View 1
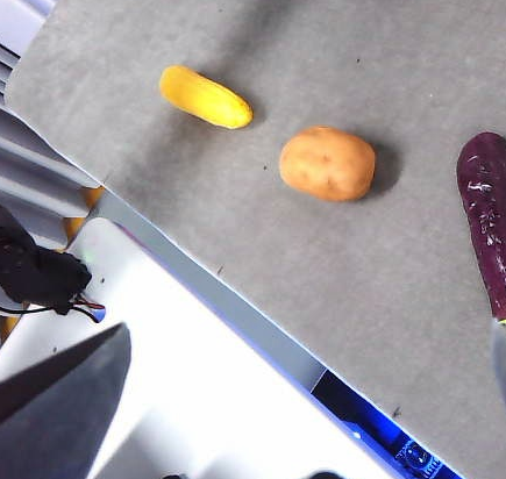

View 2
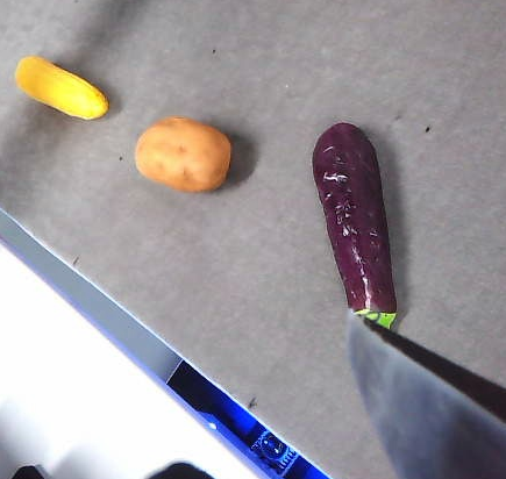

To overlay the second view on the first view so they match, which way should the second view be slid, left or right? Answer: Right
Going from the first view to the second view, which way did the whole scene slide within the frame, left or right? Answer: Left
